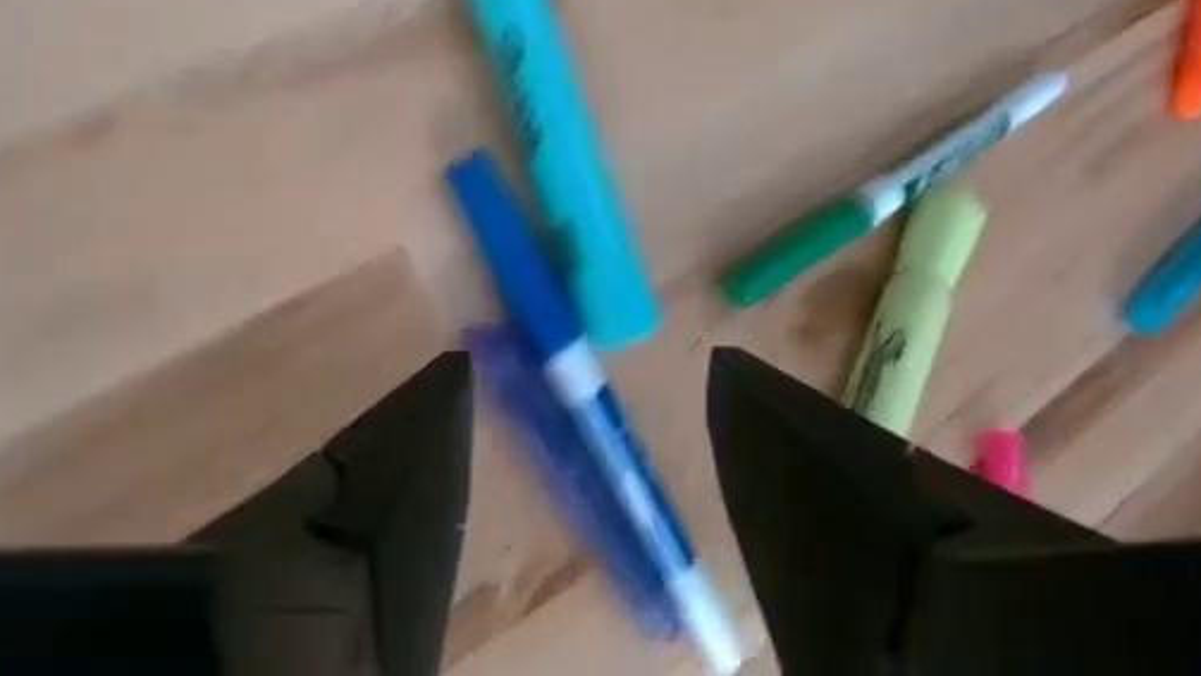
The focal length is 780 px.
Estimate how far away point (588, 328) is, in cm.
17.8
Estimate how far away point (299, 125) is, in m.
0.167
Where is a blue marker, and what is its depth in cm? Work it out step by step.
Position in the image: (519, 27)
Edges: (503, 92), (575, 67)
Span in pixels = √((575 - 503)² + (92 - 67)²) = 76 px
True span ≈ 1.7 cm
Depth = focal length × true span / span in pixels = 780 × 1.7 / 76 = 17.4 cm
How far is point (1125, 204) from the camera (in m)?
0.262
